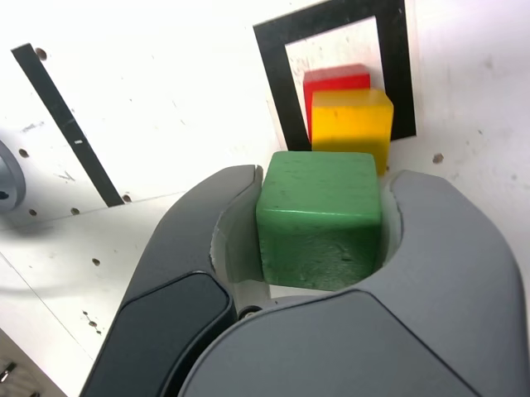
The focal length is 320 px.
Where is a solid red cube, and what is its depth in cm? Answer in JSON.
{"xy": [350, 76], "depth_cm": 19.3}
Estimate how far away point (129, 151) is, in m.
0.286
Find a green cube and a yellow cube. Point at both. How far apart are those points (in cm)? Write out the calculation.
Green cube: pixel (306, 236), depth ~ 10.6 cm
Yellow cube: pixel (352, 119), depth ~ 16.5 cm
Offset across the image ~ 6.2 cm
Depth offset = 16.5 - 10.6 = 5.9 cm
Distance = sqrt(offset across the image**2 + depth offset**2) = sqrt(6.2**2 + 5.9**2) = 8.6 cm
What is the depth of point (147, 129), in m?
0.272
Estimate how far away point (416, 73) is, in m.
0.223
